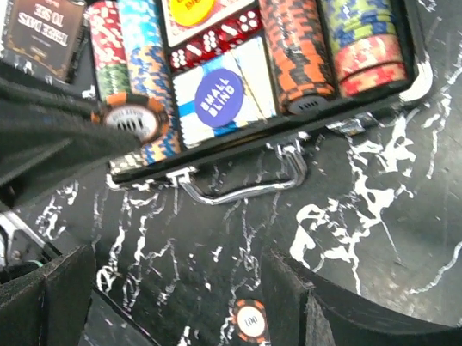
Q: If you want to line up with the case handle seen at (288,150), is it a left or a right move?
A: Right, that's it.
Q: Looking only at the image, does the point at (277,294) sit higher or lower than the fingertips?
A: In the image, the point at (277,294) appears lower than the fingertips.
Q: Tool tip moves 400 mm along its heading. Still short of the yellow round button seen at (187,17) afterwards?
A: no
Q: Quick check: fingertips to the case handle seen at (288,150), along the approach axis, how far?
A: 12.9 cm or so.
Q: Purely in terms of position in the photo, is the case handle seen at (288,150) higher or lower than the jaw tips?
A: In the photo, the case handle seen at (288,150) appears higher than the jaw tips.
